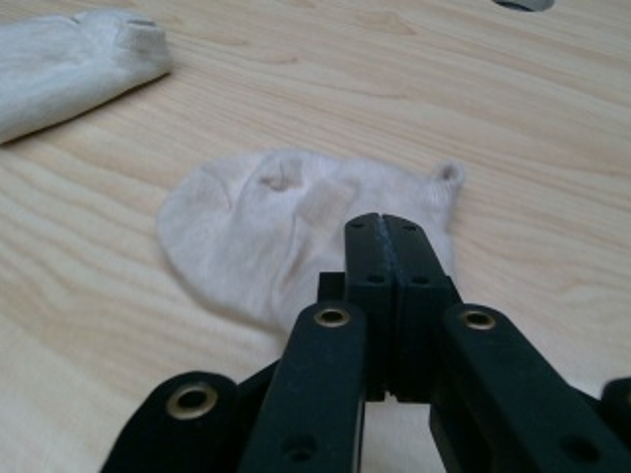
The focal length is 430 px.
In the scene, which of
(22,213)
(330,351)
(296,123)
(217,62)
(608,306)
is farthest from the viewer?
(217,62)

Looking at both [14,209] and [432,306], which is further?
[14,209]

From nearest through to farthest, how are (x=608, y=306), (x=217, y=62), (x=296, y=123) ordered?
(x=608, y=306), (x=296, y=123), (x=217, y=62)

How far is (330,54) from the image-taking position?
0.791 feet

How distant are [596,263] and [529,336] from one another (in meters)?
0.05

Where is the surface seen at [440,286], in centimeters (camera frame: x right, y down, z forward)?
(2.2, 0.9, 7.5)

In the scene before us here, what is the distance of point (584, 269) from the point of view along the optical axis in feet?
0.52

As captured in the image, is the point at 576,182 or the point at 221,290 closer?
the point at 221,290

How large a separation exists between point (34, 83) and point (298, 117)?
116 millimetres

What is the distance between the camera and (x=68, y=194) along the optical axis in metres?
0.18

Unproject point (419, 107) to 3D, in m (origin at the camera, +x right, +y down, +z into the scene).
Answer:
(0.053, -0.066, 0.214)

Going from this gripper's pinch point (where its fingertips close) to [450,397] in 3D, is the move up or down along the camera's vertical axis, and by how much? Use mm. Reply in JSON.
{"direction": "down", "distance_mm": 20}

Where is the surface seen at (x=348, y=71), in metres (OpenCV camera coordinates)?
(0.018, -0.089, 0.232)

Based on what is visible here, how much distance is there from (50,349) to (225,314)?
0.183ft

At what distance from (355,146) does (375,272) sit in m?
0.13

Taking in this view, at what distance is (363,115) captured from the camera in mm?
211

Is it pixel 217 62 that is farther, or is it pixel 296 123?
pixel 217 62

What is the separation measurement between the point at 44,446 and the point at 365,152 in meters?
0.16

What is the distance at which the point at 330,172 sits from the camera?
176 mm

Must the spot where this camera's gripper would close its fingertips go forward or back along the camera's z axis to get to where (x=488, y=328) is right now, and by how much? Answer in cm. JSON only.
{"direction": "back", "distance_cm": 4.4}

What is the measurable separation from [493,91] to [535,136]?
0.122 ft

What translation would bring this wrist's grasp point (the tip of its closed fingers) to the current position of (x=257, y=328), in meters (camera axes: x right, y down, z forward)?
(-0.036, 0.024, 0.034)

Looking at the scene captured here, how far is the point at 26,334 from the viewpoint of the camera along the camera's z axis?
146 millimetres

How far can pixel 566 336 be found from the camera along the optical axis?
0.471 feet

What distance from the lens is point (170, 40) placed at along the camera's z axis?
0.25 metres

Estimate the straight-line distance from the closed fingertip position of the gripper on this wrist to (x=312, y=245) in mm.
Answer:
48

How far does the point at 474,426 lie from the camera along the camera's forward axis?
62mm
